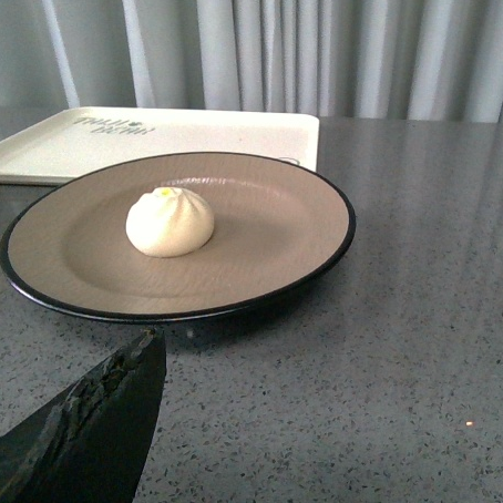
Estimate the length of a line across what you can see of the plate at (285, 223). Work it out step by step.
Physical size ~ 21.7 cm
Opposite edges: (1, 257), (355, 217)
Apparent size = sqrt((355 - 1)**2 + (257 - 217)**2) = 356 px
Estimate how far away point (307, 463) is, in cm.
19.9
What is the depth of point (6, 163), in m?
0.519
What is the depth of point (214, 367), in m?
0.249
